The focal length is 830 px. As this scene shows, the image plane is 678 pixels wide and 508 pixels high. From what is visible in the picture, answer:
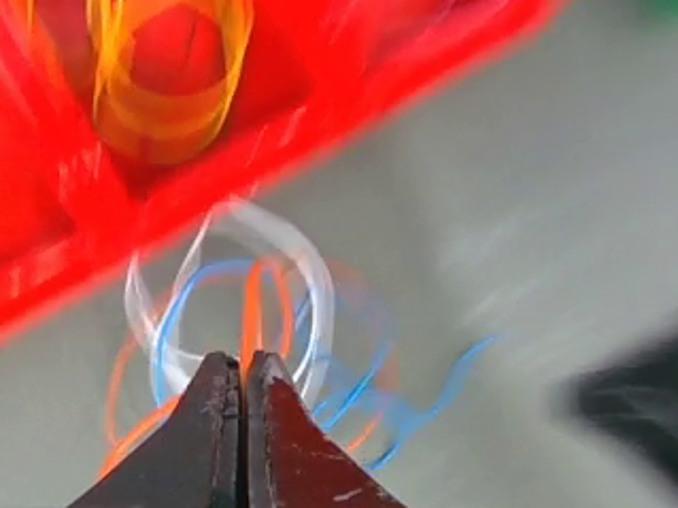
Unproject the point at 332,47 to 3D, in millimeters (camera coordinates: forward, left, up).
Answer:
(427, 4, 105)

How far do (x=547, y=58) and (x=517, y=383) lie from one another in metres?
0.183

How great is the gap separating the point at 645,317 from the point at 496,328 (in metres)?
0.088

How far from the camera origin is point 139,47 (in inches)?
16.55

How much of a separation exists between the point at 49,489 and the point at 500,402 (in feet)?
0.799

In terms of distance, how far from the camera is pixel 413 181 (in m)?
0.462

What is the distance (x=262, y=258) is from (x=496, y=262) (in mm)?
130

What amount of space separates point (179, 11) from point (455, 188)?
176 millimetres

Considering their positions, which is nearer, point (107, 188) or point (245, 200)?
point (107, 188)

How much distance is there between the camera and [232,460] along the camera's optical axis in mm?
94

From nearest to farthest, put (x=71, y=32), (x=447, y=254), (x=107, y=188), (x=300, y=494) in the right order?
(x=300, y=494)
(x=107, y=188)
(x=71, y=32)
(x=447, y=254)

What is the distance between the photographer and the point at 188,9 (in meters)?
0.423

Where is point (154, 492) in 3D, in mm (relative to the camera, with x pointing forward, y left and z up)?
(83, 19, -24)

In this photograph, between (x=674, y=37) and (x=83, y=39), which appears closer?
(x=83, y=39)

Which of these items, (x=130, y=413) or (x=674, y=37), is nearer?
(x=130, y=413)

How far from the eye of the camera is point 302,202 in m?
0.447

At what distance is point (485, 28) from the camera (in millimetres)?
420

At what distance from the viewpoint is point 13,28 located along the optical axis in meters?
0.356

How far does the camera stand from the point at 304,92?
0.419 m

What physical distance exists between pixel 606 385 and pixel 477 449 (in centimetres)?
20.7

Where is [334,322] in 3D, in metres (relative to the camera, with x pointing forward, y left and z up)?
(0.446, 0.003, -0.036)

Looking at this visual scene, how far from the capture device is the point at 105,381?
41.6 centimetres

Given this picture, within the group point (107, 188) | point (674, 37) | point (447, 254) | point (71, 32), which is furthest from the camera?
point (674, 37)
